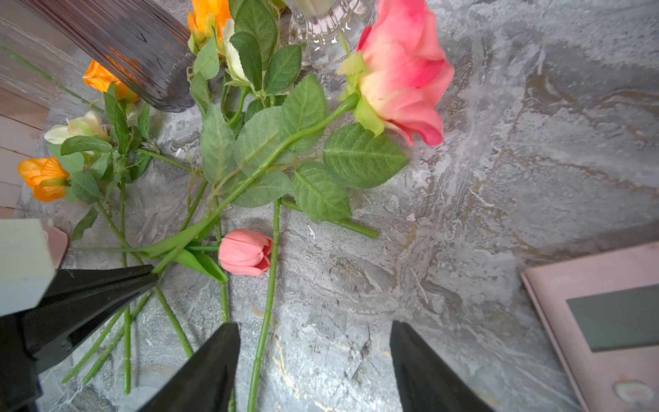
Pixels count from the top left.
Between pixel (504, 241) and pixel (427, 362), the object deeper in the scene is pixel (504, 241).
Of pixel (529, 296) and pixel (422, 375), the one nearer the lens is pixel (422, 375).
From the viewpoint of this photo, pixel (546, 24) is 0.17 m away.
